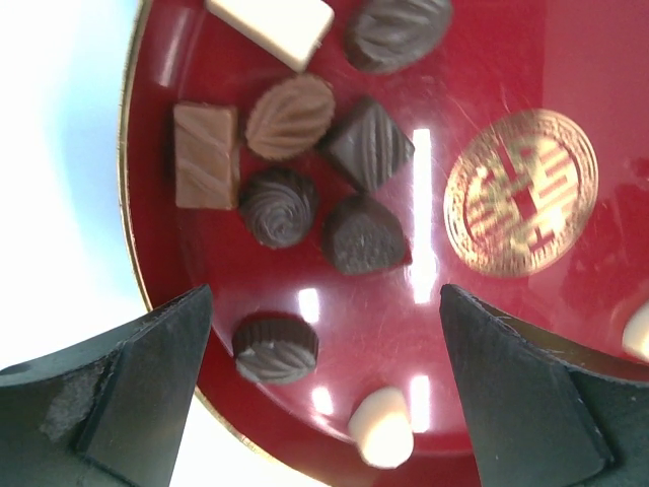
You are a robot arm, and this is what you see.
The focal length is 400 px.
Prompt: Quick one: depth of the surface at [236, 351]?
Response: The camera is 15.7 cm from the surface at [236, 351].

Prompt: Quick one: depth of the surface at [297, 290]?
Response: The camera is 15.9 cm from the surface at [297, 290].

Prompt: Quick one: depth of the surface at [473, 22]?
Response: The camera is 13.7 cm from the surface at [473, 22].

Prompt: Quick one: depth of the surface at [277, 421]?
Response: The camera is 17.2 cm from the surface at [277, 421].

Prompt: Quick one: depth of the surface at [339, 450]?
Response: The camera is 18.4 cm from the surface at [339, 450].

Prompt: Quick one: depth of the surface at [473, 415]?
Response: The camera is 11.6 cm from the surface at [473, 415].

